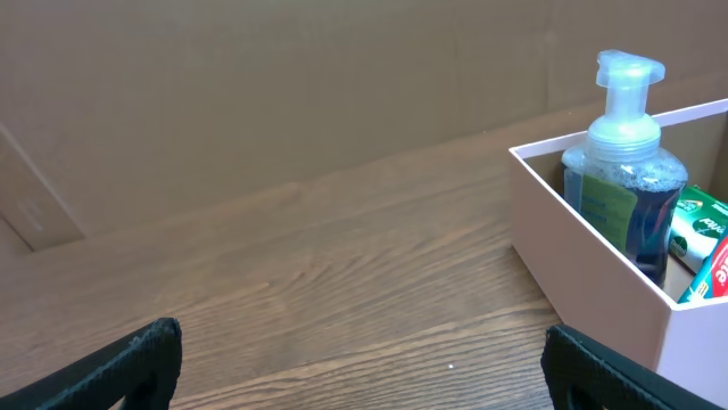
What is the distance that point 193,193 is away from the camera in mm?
594

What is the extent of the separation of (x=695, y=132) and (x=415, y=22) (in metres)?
0.36

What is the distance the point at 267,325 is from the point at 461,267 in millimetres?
189

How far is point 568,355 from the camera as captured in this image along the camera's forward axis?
3.31 inches

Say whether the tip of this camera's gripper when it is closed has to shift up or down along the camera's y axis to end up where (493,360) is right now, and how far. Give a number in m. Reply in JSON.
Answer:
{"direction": "down", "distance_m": 0.076}

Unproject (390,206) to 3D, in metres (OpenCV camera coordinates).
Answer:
(0.033, 0.001, 0.475)

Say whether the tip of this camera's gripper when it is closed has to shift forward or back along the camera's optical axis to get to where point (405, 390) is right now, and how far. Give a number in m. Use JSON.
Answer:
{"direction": "forward", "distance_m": 0.162}

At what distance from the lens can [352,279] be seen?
0.37 metres

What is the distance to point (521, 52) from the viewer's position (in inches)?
22.12

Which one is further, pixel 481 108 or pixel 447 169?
pixel 481 108

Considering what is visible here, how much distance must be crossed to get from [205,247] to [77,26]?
321 millimetres

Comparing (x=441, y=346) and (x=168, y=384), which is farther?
(x=441, y=346)

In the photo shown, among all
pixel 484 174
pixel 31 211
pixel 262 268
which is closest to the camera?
pixel 262 268

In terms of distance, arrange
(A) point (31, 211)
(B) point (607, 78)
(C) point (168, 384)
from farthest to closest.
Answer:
1. (A) point (31, 211)
2. (B) point (607, 78)
3. (C) point (168, 384)

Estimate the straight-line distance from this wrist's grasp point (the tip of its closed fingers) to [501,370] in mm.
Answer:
200

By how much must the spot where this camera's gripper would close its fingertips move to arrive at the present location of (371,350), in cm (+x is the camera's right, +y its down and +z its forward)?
(0.6, 8.0, 19.7)

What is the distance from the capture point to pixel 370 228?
0.44 meters

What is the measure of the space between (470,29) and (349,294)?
42.2cm

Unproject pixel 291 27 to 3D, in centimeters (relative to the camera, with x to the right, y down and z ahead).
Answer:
(-10.0, -24.3, 50.1)

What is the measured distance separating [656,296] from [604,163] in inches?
4.64

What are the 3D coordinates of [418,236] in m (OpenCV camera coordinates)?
(0.058, 0.033, 0.409)

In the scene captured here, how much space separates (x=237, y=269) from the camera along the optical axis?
1.430 feet

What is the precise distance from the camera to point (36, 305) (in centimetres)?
46.9

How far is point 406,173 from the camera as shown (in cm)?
54.4

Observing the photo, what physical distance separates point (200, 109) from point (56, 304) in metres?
0.31

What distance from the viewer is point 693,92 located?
54.9 centimetres

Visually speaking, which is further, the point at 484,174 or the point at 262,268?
the point at 484,174
